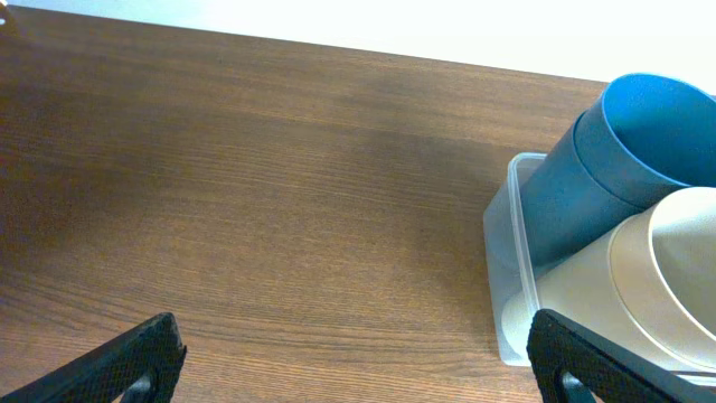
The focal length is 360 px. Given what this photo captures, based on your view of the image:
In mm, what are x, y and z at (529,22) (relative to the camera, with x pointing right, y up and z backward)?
(225, 236, -474)

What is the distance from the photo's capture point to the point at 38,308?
331 mm

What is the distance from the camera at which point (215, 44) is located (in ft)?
1.677

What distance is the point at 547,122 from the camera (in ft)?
1.600

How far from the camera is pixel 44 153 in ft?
1.338

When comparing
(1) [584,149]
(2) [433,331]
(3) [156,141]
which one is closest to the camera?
(1) [584,149]

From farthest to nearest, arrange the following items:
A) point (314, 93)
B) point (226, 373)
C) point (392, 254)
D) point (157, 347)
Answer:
point (314, 93) > point (392, 254) > point (226, 373) > point (157, 347)

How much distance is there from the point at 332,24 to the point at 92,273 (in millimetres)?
416

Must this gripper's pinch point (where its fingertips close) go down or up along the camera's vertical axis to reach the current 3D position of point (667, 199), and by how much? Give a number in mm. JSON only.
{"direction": "up", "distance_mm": 35}

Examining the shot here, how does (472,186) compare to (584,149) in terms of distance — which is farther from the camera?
(472,186)

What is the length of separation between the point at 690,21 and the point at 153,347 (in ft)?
2.137

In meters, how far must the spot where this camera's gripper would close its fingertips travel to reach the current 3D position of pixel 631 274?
0.183

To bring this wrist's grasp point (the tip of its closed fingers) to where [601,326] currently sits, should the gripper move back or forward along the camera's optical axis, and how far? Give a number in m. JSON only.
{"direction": "forward", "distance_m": 0.125}

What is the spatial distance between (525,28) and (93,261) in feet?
1.896

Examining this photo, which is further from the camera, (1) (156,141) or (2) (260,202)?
(1) (156,141)

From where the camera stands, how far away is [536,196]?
29.9 cm

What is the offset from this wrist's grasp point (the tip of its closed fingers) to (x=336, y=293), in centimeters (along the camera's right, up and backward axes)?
(-2.1, -5.6, -26.3)

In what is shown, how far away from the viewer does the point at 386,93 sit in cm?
49.0

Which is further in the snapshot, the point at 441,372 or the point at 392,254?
the point at 392,254

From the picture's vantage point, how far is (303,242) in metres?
0.381

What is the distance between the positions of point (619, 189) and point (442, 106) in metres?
0.291

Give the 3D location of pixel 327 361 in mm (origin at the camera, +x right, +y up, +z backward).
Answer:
(-29, -144, -329)

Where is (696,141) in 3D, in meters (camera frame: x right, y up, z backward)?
(0.227, 0.041, -0.242)

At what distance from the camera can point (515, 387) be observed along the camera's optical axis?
33.0 centimetres

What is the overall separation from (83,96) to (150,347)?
0.503 meters

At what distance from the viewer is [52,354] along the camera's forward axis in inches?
12.35

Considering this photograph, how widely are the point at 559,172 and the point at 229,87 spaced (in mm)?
400
